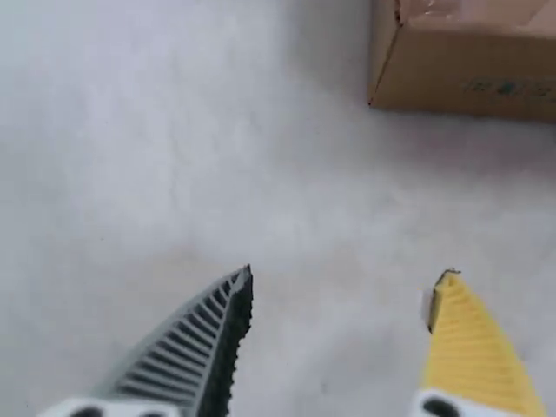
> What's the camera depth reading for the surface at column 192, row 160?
Roughly 165 millimeters.
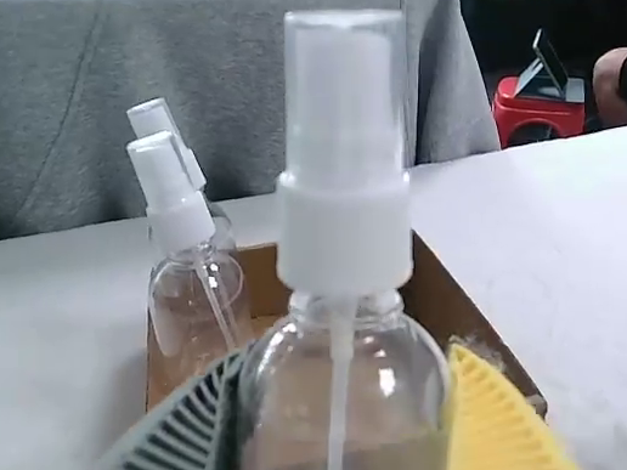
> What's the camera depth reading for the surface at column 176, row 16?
Roughly 397 millimeters.
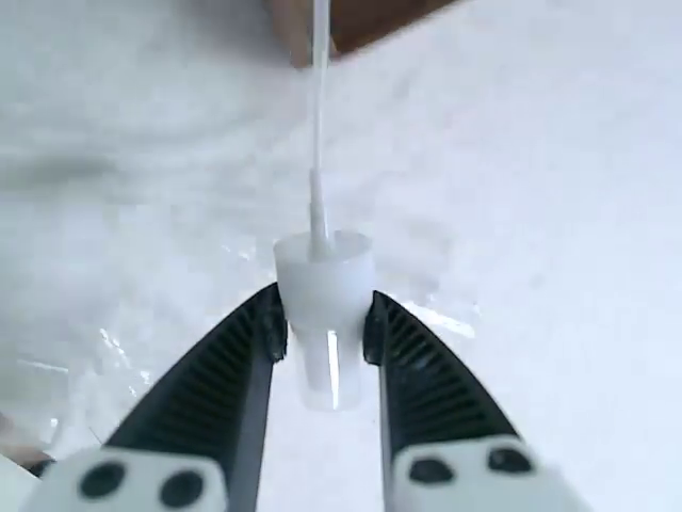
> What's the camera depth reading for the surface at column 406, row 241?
Roughly 224 millimeters.
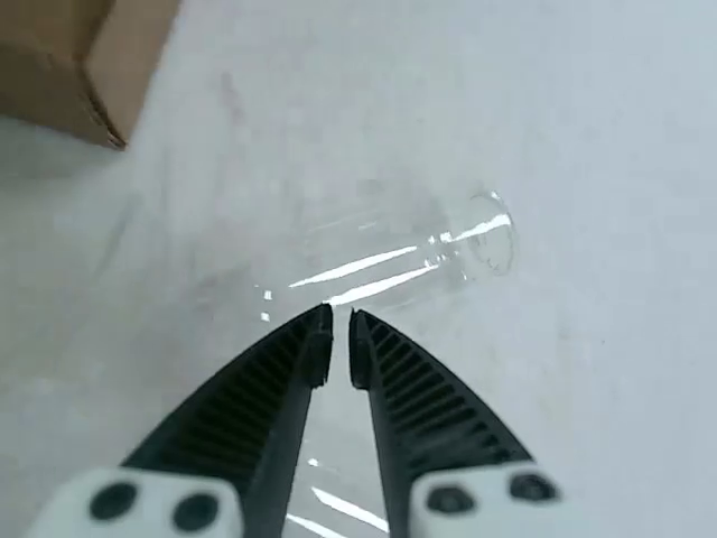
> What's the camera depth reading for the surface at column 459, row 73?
Roughly 238 millimeters.
